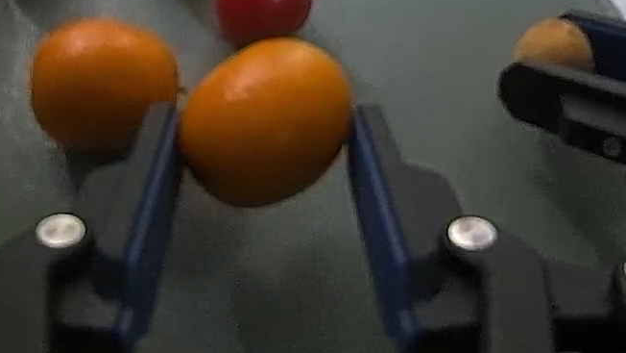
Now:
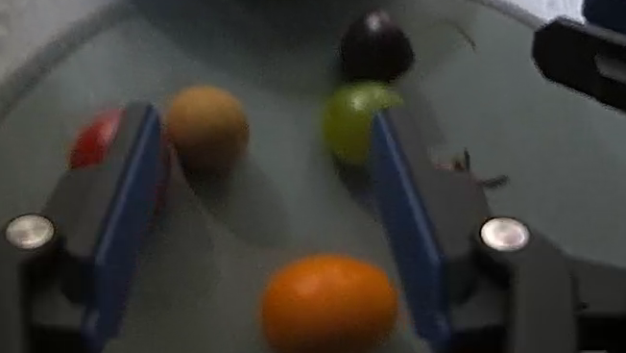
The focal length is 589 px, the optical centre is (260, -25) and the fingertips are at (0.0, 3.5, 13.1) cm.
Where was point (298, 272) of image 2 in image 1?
[71, 33]
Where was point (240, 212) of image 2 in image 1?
[48, 0]
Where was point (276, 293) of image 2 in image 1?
[48, 58]
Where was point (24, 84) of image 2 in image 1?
out of view
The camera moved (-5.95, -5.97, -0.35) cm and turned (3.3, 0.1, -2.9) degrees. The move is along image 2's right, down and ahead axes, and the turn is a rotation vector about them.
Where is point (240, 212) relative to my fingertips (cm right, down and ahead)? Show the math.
Match in image 1: (48, 0)
Lens distortion: noticeable, but triangulation still works here
With the camera's turn undone = (48, 0) rotated by (-3.3, -0.1, 2.9) degrees = (44, 23)
Disparity in x = 44 - 240 = -196 px
Pixels from centre = 44 - 260 = -216 px
Depth = (focal length * move right - pixels from centre * move ahead) / disparity = (589 * (-5.95) - (-216) * (-0.35)) / (-196) = (-3504.55 - 75.6) / (-196) = -3580.15 / (-196) = 18.3 cm
Right of the camera ~ -0.7 cm
Down from the camera ~ 7.8 cm
From the fingertips = (right, down, depth) - fingertips = (-0.7, 7.8, 18.3) - (0.0, 3.5, 13.1) = (-0.7, 4.3, 5.2) cm
Between the fingers? no
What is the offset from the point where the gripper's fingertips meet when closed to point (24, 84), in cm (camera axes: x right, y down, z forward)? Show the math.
Match in image 1: out of view, so can't triangulate
Depth by eye ~ 19.4 cm
Right of the camera ~ -8.4 cm
Down from the camera ~ 3.8 cm
From the fingertips = (right, down, depth) - fingertips = (-8.4, 3.8, 19.4) - (0.0, 3.5, 13.1) = (-8.4, 0.3, 6.3) cm
Between the fingers? no
